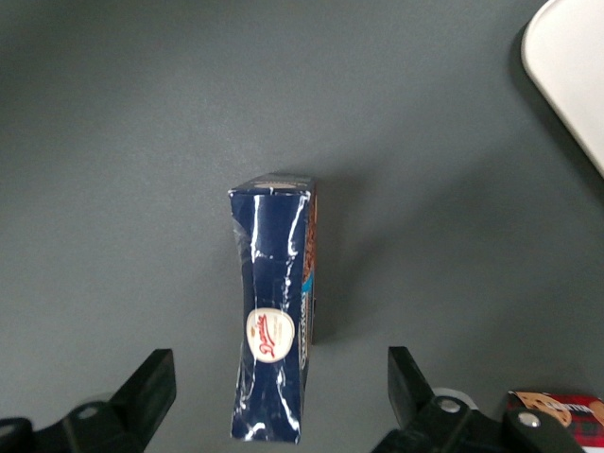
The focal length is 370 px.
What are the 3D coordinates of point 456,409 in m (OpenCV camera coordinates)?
(0.042, 0.050, 0.098)

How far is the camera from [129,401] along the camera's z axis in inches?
4.47

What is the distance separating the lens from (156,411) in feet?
0.430

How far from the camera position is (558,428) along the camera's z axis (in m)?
0.089

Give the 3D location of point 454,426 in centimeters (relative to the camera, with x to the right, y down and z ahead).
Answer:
(3.9, 5.1, 9.2)

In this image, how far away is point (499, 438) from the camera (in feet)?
0.309

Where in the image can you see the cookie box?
(272,321)

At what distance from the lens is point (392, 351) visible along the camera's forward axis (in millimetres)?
140

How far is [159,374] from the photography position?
0.439 feet

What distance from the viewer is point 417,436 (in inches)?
3.28

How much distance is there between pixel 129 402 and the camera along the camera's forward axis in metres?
0.113

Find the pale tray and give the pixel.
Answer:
(577, 74)
